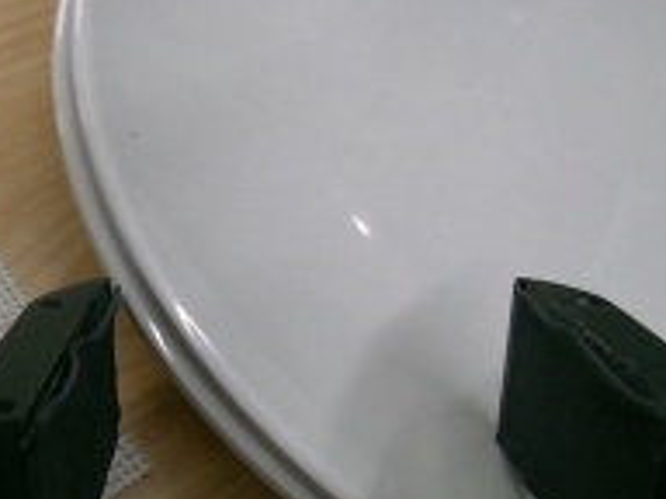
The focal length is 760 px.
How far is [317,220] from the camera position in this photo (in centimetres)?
11.6

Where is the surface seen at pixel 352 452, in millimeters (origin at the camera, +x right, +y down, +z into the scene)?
(2, 25, 91)

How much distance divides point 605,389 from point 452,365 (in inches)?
1.24

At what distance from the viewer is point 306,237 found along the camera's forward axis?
11.2 cm

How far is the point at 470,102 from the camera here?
0.512 feet

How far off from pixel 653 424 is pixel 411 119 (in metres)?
0.085

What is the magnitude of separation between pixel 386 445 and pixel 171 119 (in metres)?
0.055

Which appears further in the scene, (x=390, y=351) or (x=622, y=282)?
(x=622, y=282)

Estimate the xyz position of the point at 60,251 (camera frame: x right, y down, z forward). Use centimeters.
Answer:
(-4.7, 0.0, 12.7)

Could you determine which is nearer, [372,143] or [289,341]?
[289,341]

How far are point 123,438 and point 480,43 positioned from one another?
112 millimetres

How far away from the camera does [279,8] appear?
14.4cm

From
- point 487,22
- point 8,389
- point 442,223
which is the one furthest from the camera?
point 487,22

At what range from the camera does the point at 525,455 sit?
3.68 inches

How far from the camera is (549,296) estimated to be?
94 mm

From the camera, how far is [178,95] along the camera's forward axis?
0.113 metres

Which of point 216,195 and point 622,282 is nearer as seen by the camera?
point 216,195

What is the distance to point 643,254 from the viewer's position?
0.477 ft

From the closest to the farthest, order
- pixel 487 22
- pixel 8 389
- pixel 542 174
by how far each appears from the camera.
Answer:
pixel 8 389 → pixel 542 174 → pixel 487 22

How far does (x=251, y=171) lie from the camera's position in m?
0.114

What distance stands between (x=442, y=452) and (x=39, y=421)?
52 millimetres

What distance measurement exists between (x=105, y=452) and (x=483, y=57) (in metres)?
0.120

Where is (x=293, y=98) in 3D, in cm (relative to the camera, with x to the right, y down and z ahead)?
(-0.7, -2.6, 13.2)
